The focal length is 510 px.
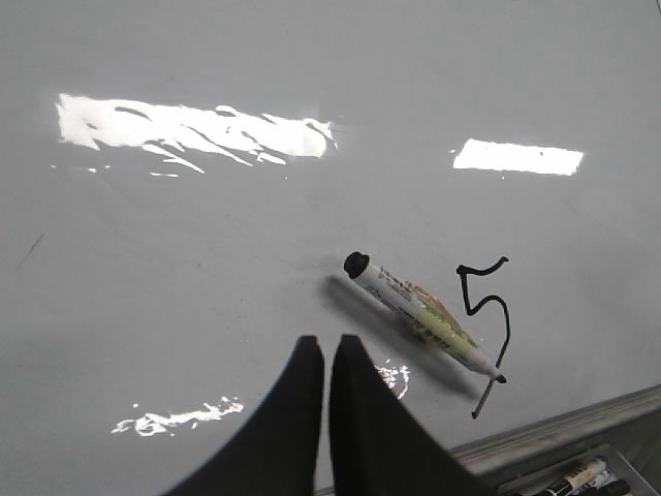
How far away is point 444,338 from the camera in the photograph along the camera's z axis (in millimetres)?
287

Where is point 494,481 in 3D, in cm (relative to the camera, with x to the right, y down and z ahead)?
(14.9, 23.1, 46.9)

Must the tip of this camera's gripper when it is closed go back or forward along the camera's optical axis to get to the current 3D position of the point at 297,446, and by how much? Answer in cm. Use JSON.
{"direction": "back", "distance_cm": 4.6}

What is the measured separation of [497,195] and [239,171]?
0.663ft

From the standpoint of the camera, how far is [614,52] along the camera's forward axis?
0.518 m

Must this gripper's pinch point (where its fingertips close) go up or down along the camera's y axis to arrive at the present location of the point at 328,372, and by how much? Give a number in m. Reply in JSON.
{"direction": "down", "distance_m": 0.039}

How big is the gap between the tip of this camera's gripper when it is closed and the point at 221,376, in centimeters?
13.9

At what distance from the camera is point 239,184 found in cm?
26.8

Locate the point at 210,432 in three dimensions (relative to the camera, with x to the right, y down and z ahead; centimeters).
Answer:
(-5.5, 9.3, 23.2)

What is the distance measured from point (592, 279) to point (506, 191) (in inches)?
4.35

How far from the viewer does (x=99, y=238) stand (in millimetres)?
227

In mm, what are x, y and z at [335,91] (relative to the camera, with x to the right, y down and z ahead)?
(2, -85, 317)

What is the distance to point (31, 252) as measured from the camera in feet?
0.695

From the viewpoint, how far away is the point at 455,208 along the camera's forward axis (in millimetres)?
351

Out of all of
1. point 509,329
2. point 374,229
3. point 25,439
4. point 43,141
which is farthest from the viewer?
point 509,329

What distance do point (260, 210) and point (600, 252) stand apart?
0.310 metres

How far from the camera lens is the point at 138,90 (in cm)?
25.0

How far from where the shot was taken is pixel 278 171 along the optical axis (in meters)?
0.283

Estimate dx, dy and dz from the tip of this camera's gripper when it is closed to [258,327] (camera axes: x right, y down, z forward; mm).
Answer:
(-36, 17, 139)

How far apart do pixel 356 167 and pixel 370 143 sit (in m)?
0.022

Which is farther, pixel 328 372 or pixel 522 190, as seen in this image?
pixel 522 190

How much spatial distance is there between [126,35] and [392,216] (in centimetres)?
17.7

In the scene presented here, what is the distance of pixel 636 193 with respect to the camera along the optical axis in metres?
0.483

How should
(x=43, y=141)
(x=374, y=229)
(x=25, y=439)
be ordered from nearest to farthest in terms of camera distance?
(x=25, y=439) → (x=43, y=141) → (x=374, y=229)

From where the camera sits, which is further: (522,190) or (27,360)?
(522,190)

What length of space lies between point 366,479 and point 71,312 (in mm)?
189

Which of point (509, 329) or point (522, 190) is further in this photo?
point (522, 190)
